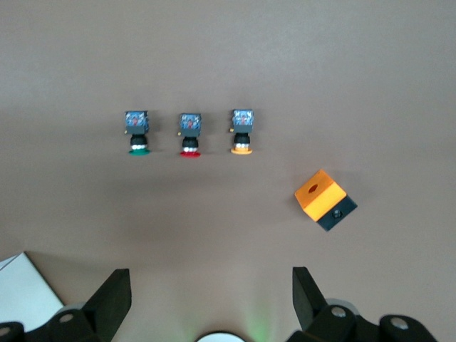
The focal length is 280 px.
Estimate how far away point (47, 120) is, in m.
0.505
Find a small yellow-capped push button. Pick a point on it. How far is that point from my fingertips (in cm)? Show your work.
Where the fingertips would meet: pixel (211, 272), depth ~ 16.4 cm
Small yellow-capped push button: pixel (320, 194), depth ~ 47.1 cm
Ahead = object depth - fingertip depth = 47.1 - 16.4 = 30.7 cm
Right of the fingertips ~ 16.7 cm
Down from the fingertips ~ -2.2 cm
Total distance = sqrt(ahead**2 + right**2 + down**2) = sqrt(30.7**2 + 16.7**2 + (-2.2)**2) = 35.0 cm
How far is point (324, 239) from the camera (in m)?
0.584
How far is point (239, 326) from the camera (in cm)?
66.4
